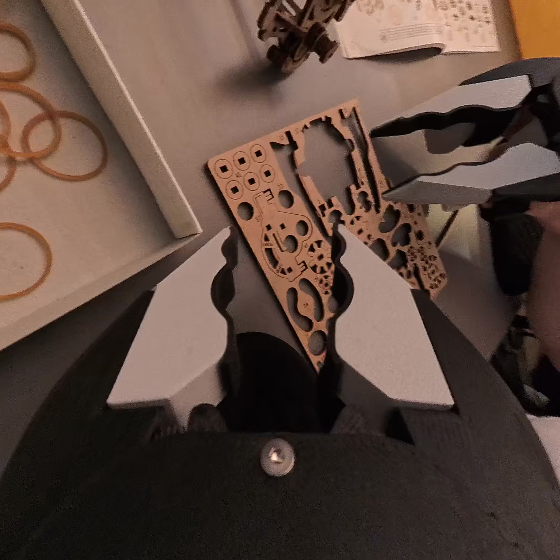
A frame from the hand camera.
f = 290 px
Operator: What's the camera depth reading for the wooden sheet at (277,218)?
[A] 9.0 centimeters [B] 2.5 centimeters [C] 4.8 centimeters [D] 17.2 centimeters
Robot: D
Operator: Is the spot at pixel (120,476) at less than 10 centimeters from the camera?
[A] No [B] Yes
Robot: B
Operator: Which is the more distant of the spot at pixel (159,11) and the spot at pixel (523,205)?
[A] the spot at pixel (159,11) [B] the spot at pixel (523,205)
Robot: B
Operator: From the camera, how far is the spot at pixel (350,283)?
[A] 9.5 centimeters [B] 2.7 centimeters [C] 5.1 centimeters
Robot: A
Operator: Camera-to-spot at pixel (103,179) range?
[A] 8.0 centimeters [B] 5.1 centimeters [C] 12.4 centimeters [D] 19.3 centimeters
Robot: C
Operator: Say the depth of the spot at pixel (553,74).
[A] 72.2 centimeters [B] 28.0 centimeters [C] 44.9 centimeters [D] 17.4 centimeters
Robot: D
